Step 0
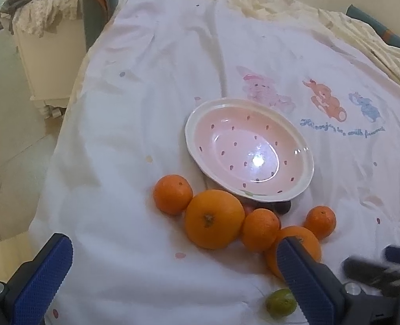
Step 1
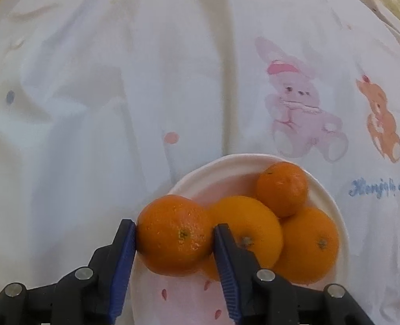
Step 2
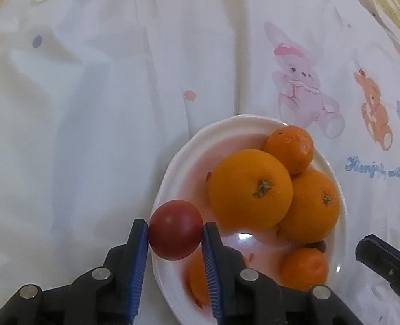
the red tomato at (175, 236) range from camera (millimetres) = 115
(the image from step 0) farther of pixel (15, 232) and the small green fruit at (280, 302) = pixel (15, 232)
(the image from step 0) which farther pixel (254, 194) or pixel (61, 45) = pixel (61, 45)
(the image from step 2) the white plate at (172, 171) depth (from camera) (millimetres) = 164
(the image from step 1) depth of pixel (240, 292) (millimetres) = 73
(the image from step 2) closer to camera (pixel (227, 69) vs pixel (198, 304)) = pixel (198, 304)
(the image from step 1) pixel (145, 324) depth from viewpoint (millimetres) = 130
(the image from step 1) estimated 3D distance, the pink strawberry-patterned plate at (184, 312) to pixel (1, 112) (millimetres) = 211
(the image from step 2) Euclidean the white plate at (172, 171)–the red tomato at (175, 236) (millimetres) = 58
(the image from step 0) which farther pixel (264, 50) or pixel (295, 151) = pixel (264, 50)
